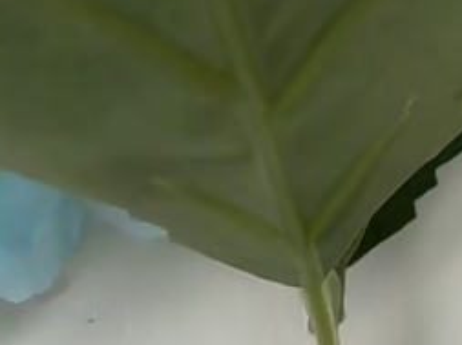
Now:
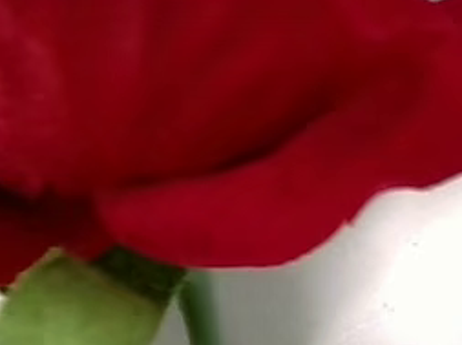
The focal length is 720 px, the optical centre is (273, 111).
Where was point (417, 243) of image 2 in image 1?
out of view
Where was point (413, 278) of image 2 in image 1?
out of view
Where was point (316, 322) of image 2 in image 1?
out of view
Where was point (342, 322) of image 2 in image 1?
out of view
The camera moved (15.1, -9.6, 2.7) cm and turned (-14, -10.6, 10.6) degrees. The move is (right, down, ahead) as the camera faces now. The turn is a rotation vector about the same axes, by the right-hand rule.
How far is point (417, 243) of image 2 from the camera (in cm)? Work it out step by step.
In image 1: out of view, so can't triangulate
Depth by eye ≈ 11.5 cm
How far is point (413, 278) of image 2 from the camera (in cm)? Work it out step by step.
In image 1: out of view, so can't triangulate
Depth by eye ≈ 11.5 cm
